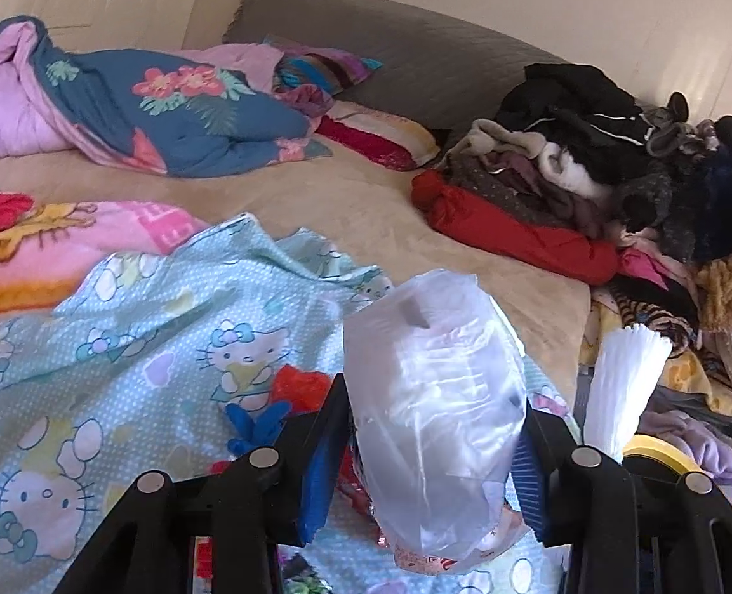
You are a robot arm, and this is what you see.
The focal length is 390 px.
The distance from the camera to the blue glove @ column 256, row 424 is 300 mm.
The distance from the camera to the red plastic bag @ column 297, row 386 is 322 mm.
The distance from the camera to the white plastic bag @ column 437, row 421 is 82 mm.
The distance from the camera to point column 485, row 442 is 81 mm.
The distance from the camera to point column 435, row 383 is 86 mm.
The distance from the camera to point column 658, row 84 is 1119 mm.
